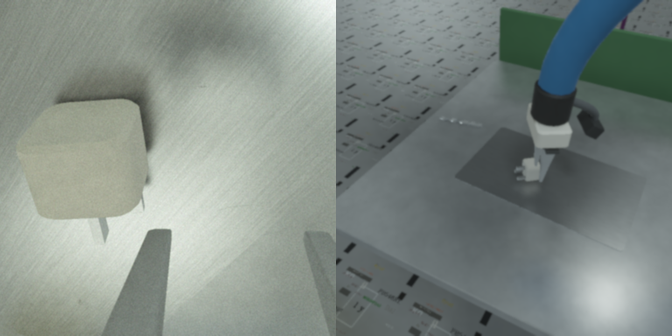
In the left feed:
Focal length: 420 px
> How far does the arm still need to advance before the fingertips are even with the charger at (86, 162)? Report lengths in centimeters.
2.1 cm along the approach axis.
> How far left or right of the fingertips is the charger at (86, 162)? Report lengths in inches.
Roughly 1.8 in left for the charger at (86, 162).
